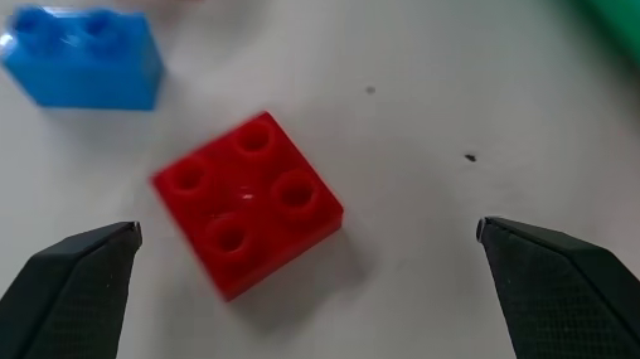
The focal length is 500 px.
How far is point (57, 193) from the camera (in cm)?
12.5
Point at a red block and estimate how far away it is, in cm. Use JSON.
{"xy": [248, 202], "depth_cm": 10.5}
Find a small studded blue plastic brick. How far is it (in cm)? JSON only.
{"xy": [88, 58], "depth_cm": 11.5}
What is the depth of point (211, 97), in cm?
13.5
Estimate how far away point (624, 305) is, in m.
0.064
